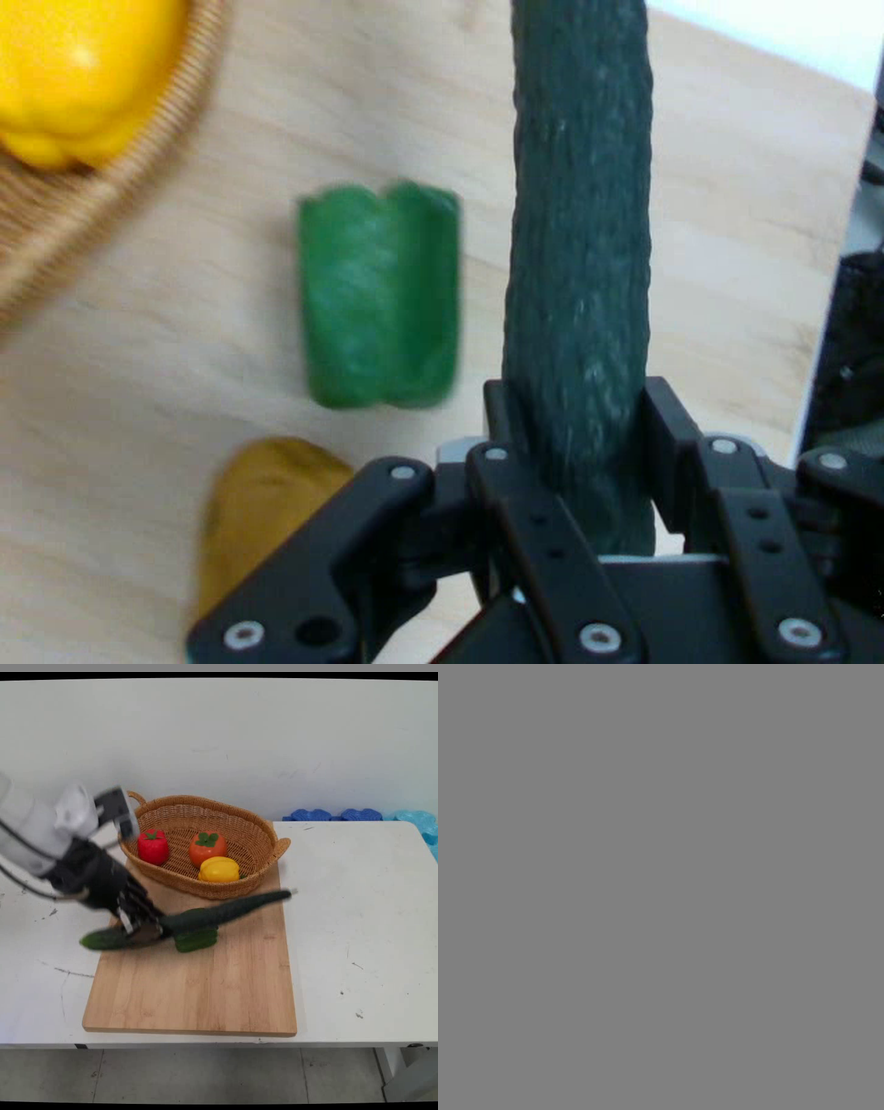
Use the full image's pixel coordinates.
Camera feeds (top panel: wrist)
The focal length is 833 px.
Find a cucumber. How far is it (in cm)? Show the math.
Pixel: (579, 206)
Endpoints: (510, 277), (650, 276)
Size in pixels = √((650 - 510)² + (277 - 276)²) = 140 px
Actual size ≈ 3.1 cm
Depth = focal length · actual size / size in pixels = 833 · 3.1 / 140 = 18.4 cm
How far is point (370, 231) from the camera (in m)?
0.28
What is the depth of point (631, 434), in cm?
17.8
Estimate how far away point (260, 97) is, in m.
0.35
